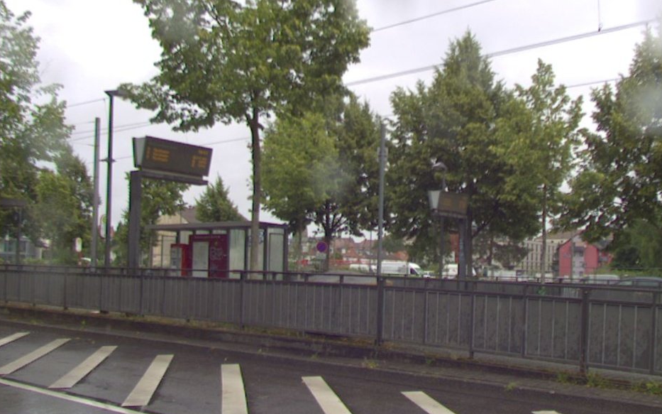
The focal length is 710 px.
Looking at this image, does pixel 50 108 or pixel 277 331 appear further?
pixel 50 108

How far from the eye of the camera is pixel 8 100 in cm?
1817

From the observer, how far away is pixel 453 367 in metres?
8.44

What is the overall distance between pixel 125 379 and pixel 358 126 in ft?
97.1

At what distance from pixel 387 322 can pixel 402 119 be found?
25812 mm

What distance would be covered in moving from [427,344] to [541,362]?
1503 mm

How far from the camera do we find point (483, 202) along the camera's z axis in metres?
35.8

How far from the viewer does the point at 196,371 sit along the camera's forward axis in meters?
12.0

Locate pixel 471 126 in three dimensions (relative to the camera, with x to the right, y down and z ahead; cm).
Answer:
(635, -351, 3201)

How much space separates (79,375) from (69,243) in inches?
2233

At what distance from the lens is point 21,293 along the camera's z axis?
16.5m

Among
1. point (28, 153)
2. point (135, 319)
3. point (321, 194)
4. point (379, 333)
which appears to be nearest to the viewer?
point (379, 333)

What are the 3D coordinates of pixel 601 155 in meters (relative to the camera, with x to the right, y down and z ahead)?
(11.59, -2.16, 30.23)

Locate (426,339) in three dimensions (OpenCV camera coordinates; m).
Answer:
(1.23, 1.65, 8.96)

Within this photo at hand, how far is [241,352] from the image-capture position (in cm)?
1045

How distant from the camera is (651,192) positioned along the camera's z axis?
1126 inches

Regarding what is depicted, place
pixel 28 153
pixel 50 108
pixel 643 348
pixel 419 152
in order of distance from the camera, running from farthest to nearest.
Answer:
pixel 419 152
pixel 50 108
pixel 28 153
pixel 643 348

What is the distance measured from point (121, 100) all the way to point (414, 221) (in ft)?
86.9

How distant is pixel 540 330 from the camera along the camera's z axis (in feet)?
26.2

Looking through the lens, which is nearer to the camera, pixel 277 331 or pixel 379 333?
pixel 379 333

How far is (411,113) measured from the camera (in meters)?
34.7

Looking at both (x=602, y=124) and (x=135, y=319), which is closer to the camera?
(x=135, y=319)

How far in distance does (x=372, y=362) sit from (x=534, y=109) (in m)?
14.0
